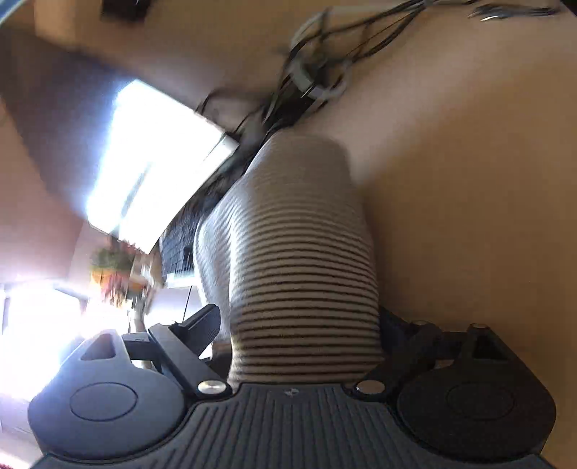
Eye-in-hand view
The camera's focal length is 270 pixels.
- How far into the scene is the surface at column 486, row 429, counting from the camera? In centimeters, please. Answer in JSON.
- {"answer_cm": 3.6}
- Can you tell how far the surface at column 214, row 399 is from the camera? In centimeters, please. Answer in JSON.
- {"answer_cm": 5.2}
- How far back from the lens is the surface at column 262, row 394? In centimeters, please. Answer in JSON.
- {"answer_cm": 5.4}
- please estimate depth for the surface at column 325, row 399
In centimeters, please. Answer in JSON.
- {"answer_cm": 5.2}
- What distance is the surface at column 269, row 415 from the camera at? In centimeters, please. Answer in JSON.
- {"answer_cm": 4.6}
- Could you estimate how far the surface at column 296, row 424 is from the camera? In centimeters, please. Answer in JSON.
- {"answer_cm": 4.4}
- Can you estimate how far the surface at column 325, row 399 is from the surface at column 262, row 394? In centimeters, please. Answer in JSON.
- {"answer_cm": 1.4}
